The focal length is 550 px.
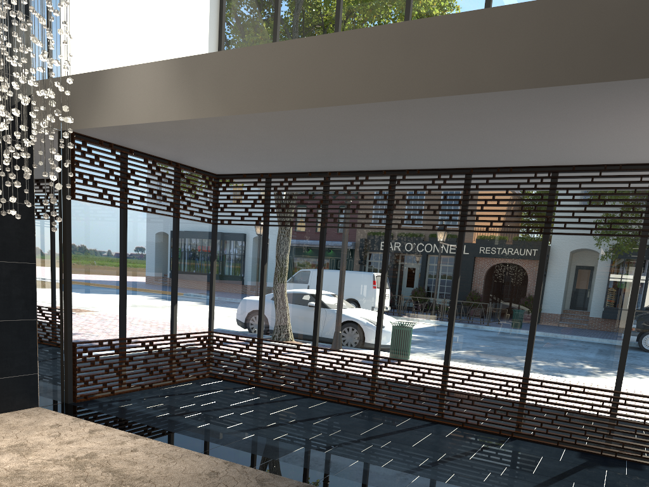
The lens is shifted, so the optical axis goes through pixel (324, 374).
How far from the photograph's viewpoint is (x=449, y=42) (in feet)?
11.7

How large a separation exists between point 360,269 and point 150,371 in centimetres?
291

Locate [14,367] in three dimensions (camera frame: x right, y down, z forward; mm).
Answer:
(-3074, -73, 5415)

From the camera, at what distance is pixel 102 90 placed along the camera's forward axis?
512 cm

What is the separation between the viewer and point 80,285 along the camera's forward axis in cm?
591

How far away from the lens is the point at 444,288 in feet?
20.1

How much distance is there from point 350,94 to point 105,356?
407 cm

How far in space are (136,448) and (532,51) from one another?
4.10 meters

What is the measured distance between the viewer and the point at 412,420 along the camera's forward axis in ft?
20.8

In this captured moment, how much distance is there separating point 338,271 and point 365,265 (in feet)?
1.23

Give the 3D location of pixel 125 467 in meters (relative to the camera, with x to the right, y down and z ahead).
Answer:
(-1.54, 0.72, 4.21)

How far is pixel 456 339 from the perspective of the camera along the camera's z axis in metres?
6.13

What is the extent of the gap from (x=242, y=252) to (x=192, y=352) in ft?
5.01

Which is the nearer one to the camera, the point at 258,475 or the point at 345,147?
the point at 258,475

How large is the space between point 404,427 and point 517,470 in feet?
4.71

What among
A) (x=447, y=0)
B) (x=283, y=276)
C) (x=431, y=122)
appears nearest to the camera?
(x=431, y=122)

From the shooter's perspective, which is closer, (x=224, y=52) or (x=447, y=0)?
(x=224, y=52)

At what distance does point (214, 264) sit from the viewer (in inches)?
302

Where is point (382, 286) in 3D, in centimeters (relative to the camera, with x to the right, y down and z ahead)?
(69, -104, 646)

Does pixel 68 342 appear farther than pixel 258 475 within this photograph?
Yes

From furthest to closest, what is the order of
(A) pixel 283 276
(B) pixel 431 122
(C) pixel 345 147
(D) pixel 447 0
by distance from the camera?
(A) pixel 283 276
(D) pixel 447 0
(C) pixel 345 147
(B) pixel 431 122

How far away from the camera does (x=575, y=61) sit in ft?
10.6

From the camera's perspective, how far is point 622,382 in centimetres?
538
